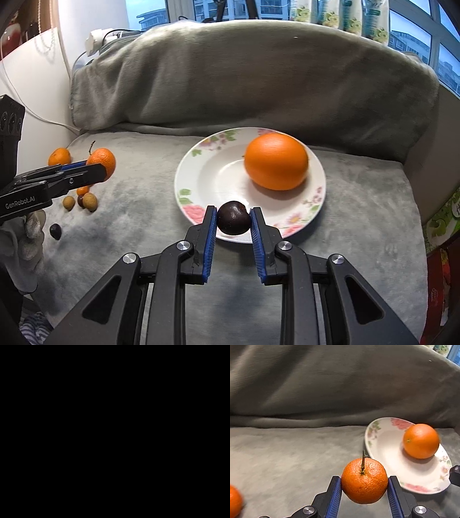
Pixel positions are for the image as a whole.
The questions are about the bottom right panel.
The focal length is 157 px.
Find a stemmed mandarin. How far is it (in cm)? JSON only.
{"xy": [364, 481], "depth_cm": 10.6}
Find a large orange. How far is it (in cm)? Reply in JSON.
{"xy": [421, 441], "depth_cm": 25.6}
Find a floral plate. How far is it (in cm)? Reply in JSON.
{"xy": [388, 460], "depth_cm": 26.5}
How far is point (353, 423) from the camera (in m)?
0.317
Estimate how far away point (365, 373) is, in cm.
24.0
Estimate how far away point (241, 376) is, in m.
0.154
